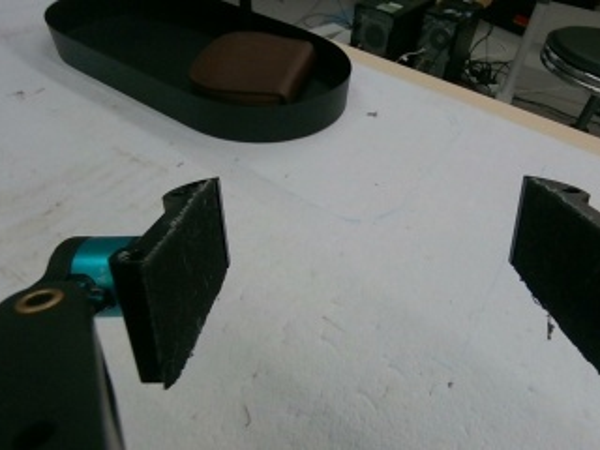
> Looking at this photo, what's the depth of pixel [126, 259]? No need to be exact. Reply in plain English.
In this image, the depth of pixel [126, 259] is roughly 3 inches.
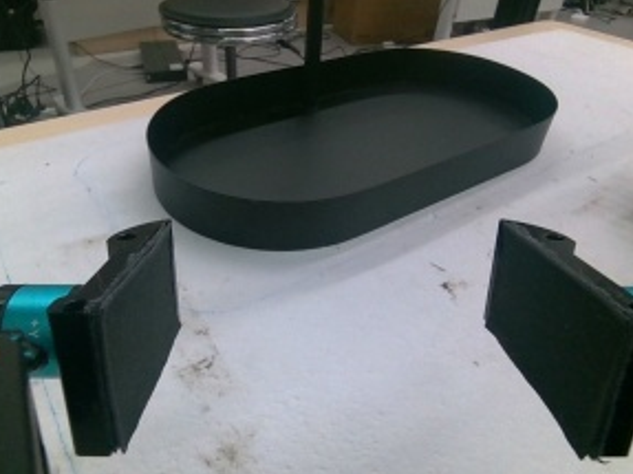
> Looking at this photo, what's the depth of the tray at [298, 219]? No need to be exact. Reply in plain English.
In this image, the depth of the tray at [298, 219] is roughly 9 inches.
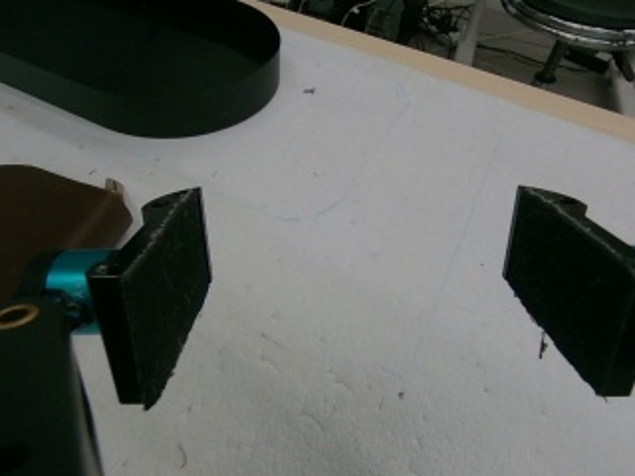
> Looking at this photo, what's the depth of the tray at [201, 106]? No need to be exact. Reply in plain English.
In this image, the depth of the tray at [201, 106] is roughly 11 inches.
